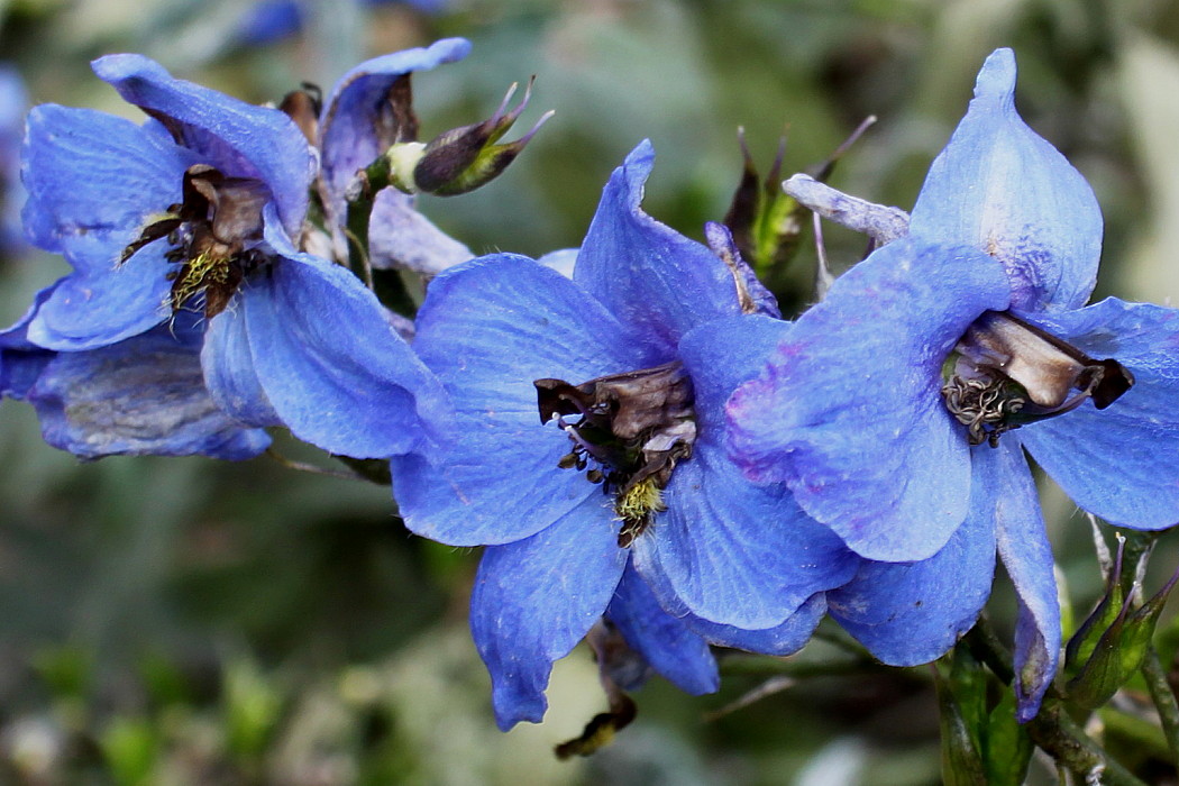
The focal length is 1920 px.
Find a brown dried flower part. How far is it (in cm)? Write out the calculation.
Location: (1023, 377)
Opposite edges: (946, 380), (1132, 375)
Size in pixels = √((1132 - 946)² + (380 - 375)²) = 186 px
Actual size ≈ 1.3 cm
Depth = focal length × actual size / size in pixels = 1920 × 1.3 / 186 = 13.4 cm
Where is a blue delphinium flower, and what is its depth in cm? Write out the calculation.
Location: (998, 391)
Opposite edges: (833, 595), (1136, 303)
Size in pixels = √((1136 - 833)² + (595 - 303)²) = 421 px
Actual size ≈ 3.0 cm
Depth = focal length × actual size / size in pixels = 1920 × 3.0 / 421 = 13.7 cm
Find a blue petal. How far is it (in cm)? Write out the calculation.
Location: (873, 402)
Opposite edges: (834, 529), (920, 243)
Size in pixels = √((920 - 834)² + (529 - 243)²) = 299 px
Actual size ≈ 2.0 cm
Depth = focal length × actual size / size in pixels = 1920 × 2.0 / 299 = 12.8 cm
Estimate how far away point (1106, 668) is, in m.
0.14
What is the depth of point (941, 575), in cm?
13.6
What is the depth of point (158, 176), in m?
0.16
